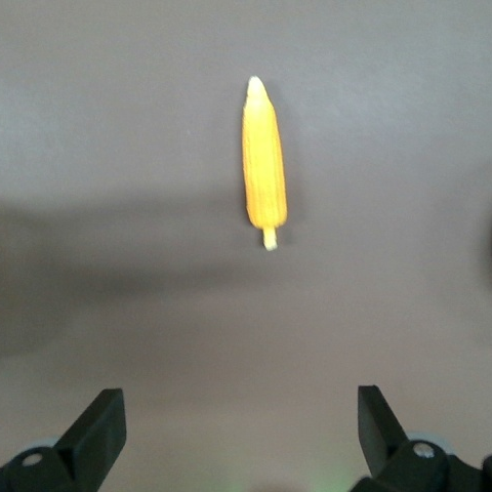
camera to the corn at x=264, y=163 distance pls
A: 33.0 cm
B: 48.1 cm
B
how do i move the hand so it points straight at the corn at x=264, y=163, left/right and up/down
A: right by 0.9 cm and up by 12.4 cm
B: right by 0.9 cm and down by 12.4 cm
A
